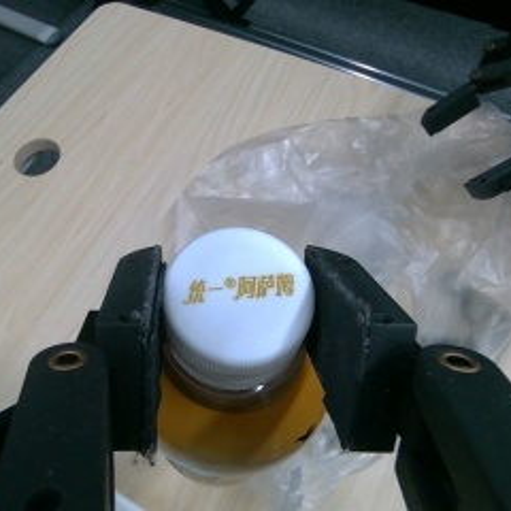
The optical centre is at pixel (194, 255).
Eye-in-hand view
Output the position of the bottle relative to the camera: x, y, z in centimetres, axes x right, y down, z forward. (0.9, 3.0, 9.1)
